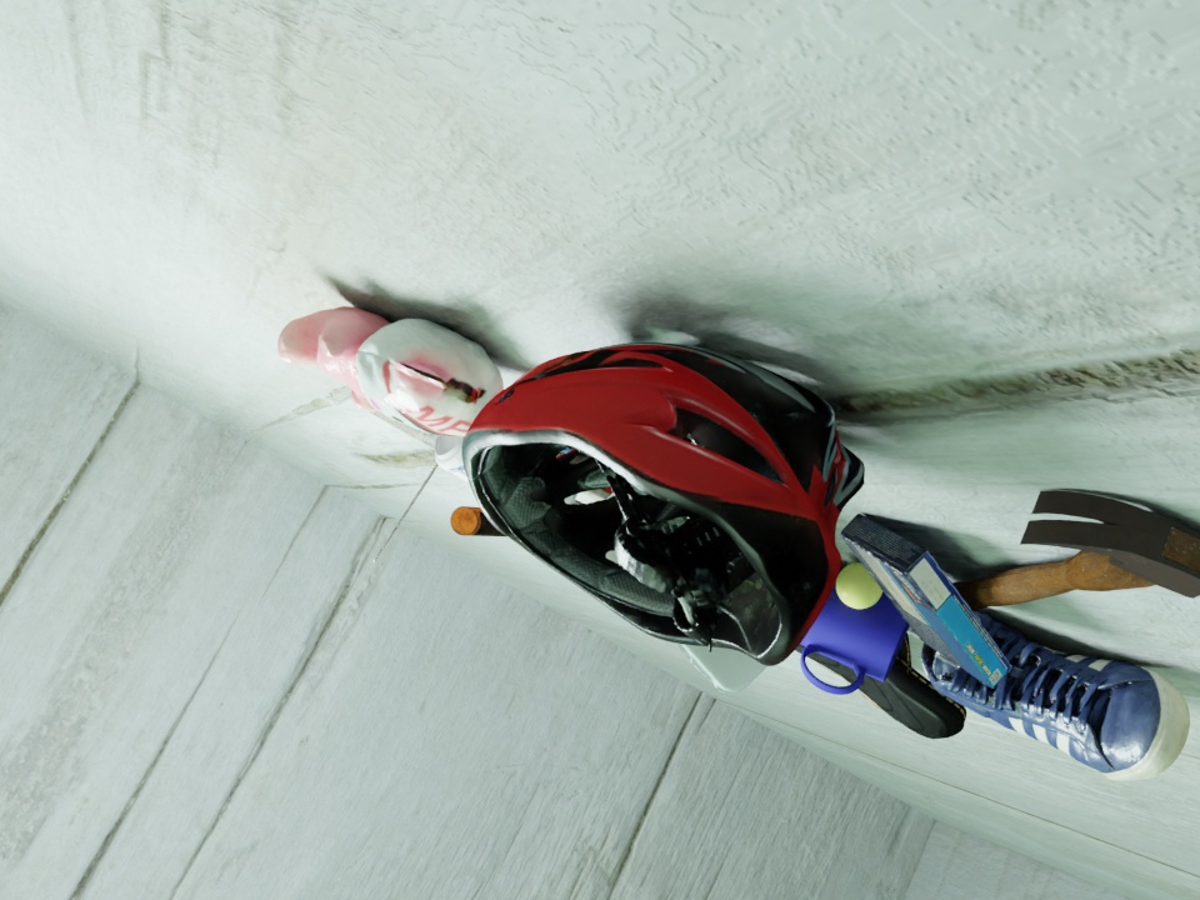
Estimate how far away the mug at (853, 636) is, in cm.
103.2
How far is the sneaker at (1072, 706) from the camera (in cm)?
90.5
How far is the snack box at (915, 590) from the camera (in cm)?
86.4
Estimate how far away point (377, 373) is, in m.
0.921
